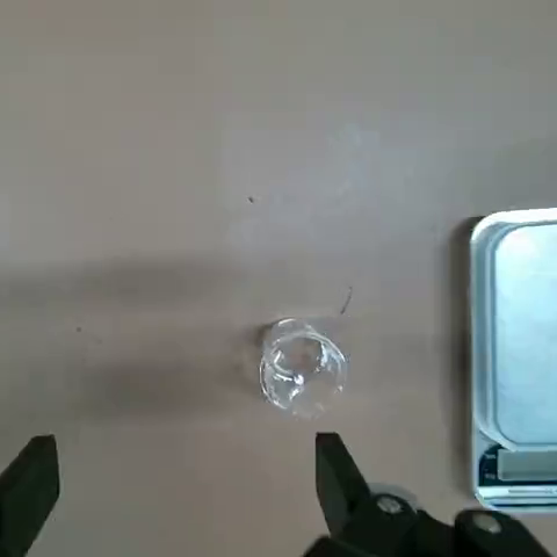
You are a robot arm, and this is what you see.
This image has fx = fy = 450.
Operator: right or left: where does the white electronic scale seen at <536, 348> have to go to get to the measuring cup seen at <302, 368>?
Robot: Left
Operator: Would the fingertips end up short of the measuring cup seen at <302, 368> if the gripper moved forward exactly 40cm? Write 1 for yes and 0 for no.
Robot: 0
